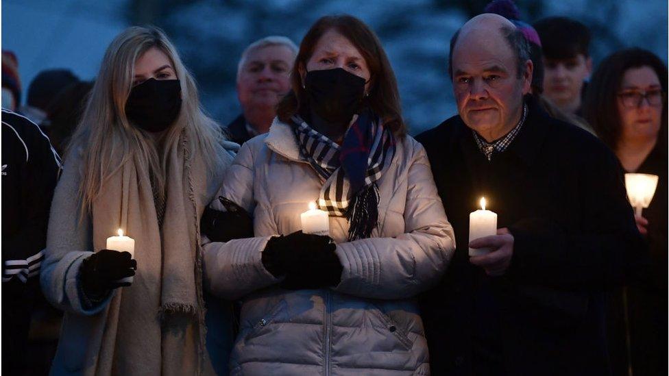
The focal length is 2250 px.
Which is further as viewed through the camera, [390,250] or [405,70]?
[405,70]

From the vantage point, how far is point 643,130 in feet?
42.7

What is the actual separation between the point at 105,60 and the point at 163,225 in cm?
82

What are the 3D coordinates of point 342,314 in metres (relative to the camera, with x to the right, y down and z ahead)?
(0.03, 0.51, 9.02)

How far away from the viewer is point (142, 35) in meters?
10.2

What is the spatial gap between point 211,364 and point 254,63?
488cm

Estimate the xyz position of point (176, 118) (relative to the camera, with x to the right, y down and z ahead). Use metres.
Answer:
(-0.71, -0.31, 10.15)

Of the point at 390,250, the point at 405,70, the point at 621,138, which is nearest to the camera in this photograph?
the point at 390,250

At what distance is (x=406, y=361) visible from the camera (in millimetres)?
9008

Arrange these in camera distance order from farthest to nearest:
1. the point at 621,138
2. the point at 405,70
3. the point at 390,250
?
the point at 405,70 → the point at 621,138 → the point at 390,250

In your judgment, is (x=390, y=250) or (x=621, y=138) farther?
(x=621, y=138)

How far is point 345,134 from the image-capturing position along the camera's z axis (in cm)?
953

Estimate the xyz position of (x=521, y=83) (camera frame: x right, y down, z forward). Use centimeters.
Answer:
(81, -45, 979)

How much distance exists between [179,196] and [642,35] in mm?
12076

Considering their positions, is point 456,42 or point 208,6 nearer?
point 456,42

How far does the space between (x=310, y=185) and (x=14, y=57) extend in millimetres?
7957

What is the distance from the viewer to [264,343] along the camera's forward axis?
9008 mm

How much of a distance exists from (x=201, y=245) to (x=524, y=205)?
1395 mm

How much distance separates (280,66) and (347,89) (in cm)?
473

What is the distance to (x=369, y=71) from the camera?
32.7 feet

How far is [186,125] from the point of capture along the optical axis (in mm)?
10281

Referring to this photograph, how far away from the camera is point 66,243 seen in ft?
31.3

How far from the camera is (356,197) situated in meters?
9.34
